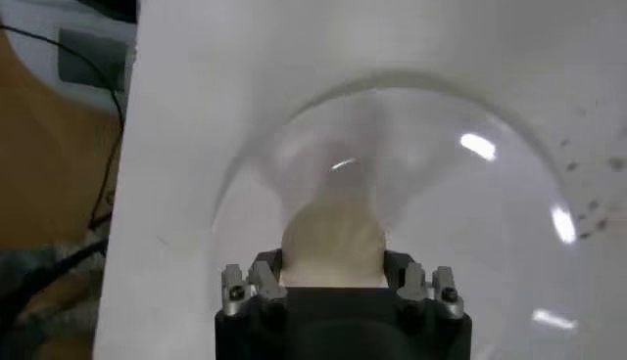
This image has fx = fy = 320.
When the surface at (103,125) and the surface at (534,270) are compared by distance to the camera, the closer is the surface at (534,270).
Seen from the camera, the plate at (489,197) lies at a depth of 28 centimetres.
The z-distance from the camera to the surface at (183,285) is 29 centimetres.
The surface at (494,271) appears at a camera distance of 29 centimetres.
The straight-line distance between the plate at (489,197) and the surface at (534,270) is 8 centimetres.
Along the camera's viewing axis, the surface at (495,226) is 29 centimetres out.
